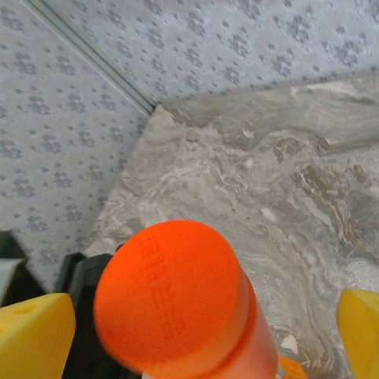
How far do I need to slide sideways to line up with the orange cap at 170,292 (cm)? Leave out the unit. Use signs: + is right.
-1.1

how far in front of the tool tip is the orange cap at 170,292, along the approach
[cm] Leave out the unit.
0.5

